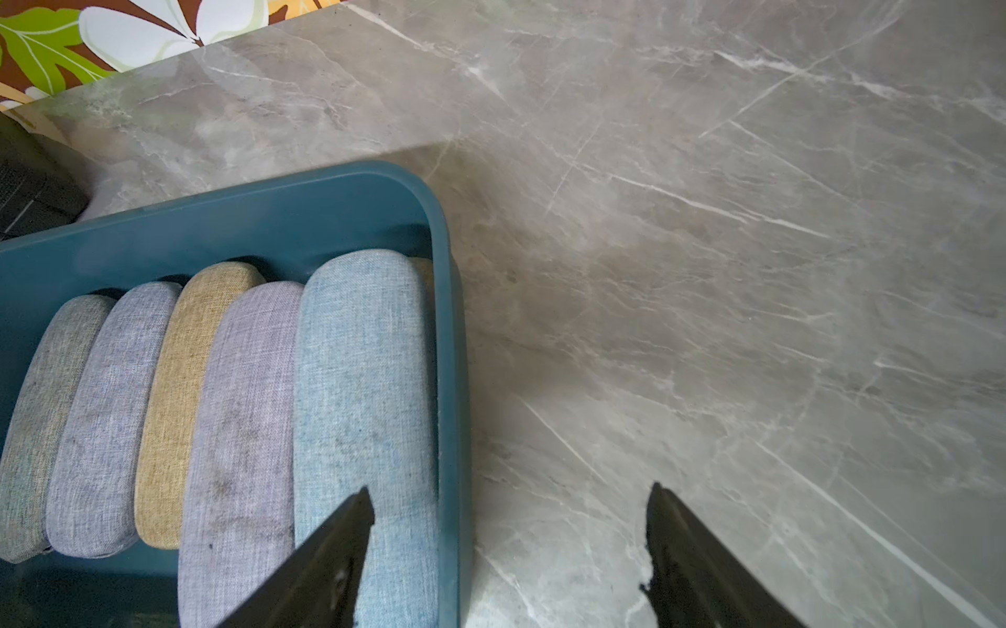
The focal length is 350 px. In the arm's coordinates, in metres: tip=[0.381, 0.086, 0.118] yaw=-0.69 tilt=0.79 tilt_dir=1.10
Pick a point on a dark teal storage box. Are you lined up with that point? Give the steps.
Dark teal storage box: pixel (284, 223)
Spot straight below the gripper: (544, 473)
Offset right in the image: about -0.147 m
Offset up in the image: about 0.131 m
Image right, in the arm's axes = (cos(yaw), sin(yaw)) = (cos(-0.69), sin(-0.69)) = (0.771, -0.637)
Image up, in the arm's axes = (-sin(yaw), cos(yaw)) = (0.637, 0.771)
Move = offset right * image right + offset up * image up = -0.147 * (0.771, -0.637) + 0.131 * (0.637, 0.771) = (-0.030, 0.195) m
New position = tip + move = (0.381, 0.086) + (-0.030, 0.195) = (0.351, 0.281) m
Distance to move = sqrt((-0.030)^2 + 0.195^2) = 0.197 m
Lined up (within 0.02 m)? 0.197 >= 0.02, so no
